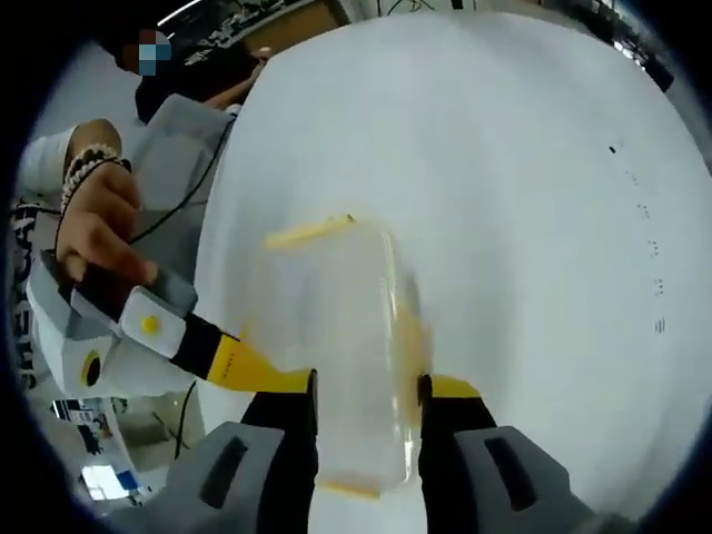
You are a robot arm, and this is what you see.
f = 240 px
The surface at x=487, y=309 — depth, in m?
Around 0.167 metres.
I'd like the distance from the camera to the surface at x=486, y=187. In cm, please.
Around 18.3 centimetres.
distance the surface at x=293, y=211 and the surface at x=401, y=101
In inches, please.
Roughly 7.3 inches in a straight line.
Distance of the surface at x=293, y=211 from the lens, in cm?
The depth is 24.3 centimetres.
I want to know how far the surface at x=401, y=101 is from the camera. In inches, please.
It's about 9.0 inches away.
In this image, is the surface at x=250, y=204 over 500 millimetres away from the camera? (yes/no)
no
